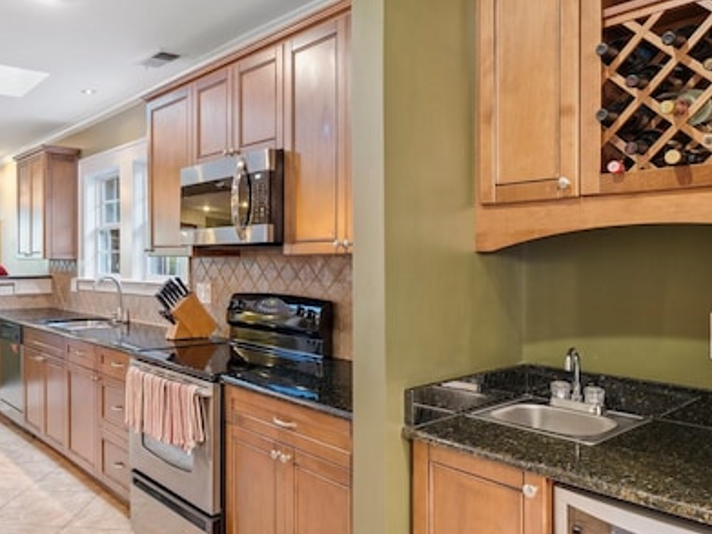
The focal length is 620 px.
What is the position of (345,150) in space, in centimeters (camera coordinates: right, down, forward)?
(-5, -45, 241)

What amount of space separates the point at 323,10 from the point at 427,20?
2.22 ft

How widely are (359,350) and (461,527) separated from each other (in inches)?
21.5

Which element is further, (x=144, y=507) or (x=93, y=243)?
(x=93, y=243)

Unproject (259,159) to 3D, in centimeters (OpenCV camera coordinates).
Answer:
(-43, -47, 271)

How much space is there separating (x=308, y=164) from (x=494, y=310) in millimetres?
945

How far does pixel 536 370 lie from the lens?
230 cm

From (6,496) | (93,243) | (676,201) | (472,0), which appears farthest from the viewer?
(93,243)

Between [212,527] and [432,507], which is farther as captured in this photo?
[212,527]

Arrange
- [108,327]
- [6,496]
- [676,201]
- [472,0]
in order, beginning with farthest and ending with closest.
[108,327] → [6,496] → [472,0] → [676,201]

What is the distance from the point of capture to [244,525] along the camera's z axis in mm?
2384

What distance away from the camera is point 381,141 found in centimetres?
178

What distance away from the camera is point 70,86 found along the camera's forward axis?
417 centimetres

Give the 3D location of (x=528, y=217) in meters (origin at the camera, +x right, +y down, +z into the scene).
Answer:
(0.52, -0.15, 1.97)

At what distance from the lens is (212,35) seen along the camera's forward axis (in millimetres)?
3359

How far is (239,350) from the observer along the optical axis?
122 inches

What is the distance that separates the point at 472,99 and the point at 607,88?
0.42 metres

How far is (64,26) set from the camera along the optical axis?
10.2ft

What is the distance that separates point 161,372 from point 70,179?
322 centimetres

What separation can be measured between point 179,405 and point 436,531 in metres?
1.21

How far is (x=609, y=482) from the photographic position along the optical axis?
1462 mm

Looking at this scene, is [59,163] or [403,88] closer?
[403,88]

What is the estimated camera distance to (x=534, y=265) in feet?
7.70
